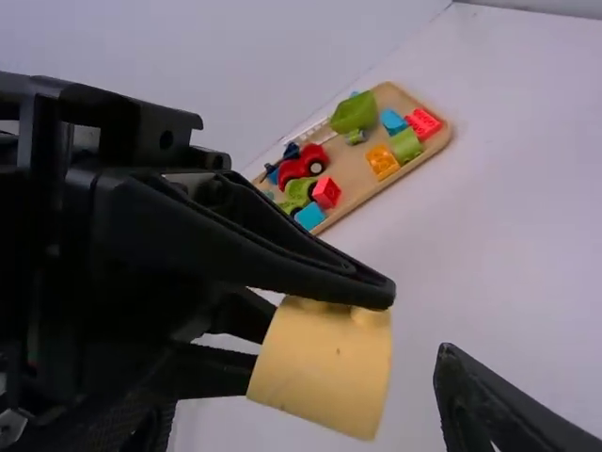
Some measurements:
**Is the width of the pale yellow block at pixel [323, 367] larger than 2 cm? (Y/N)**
Y.

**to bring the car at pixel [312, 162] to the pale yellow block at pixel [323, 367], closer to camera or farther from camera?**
closer

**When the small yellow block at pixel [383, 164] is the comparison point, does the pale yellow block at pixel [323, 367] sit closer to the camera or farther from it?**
closer

